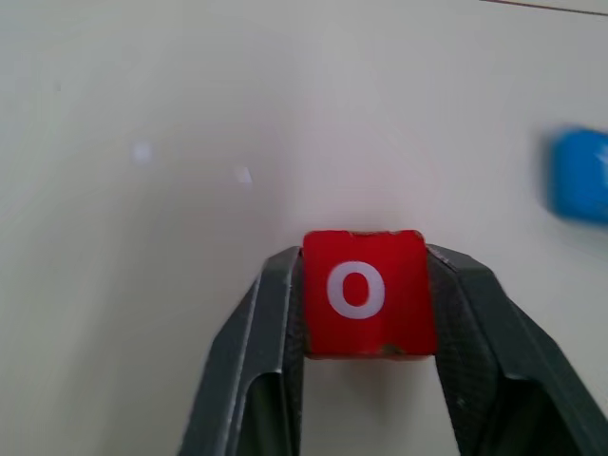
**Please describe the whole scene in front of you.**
Two dark gripper fingers reach in from the bottom, with a red cube bearing a white O between their tips. Behind it is a plain, pale surface with a couple of soft bright spots. A blurry blue block is partly visible at the right edge.

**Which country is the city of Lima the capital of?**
Peru

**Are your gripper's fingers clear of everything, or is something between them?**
A red block is between them.

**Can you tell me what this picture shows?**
A dark gripper has a red block marked with a white letter O between its fingers, above a pale surface with a blue object off to the right.

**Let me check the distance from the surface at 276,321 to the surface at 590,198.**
approx. 10.4 centimeters

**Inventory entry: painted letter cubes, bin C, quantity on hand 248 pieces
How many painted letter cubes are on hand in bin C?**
There are 248 pieces on hand in bin C.

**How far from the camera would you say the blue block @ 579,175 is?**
approx. 11.2 centimeters

